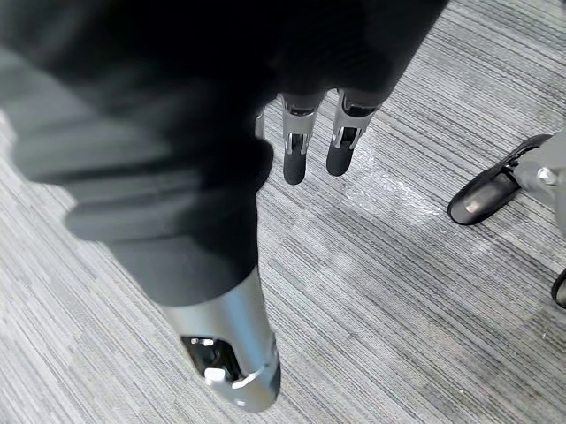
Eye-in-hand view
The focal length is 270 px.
* **camera distance the spot at x=426, y=317 minus the spot at x=51, y=26:** 52.0 cm
* **range to the spot at x=494, y=367:** 51.7 cm
* **distance from the spot at x=189, y=349 to the spot at x=516, y=49:** 75.9 cm
* **the spot at x=189, y=349 compared to the spot at x=479, y=336, nearer:** the spot at x=189, y=349
* **the spot at x=546, y=48 camera range:** 49.4 cm
* **distance camera to the spot at x=516, y=49:** 51.0 cm
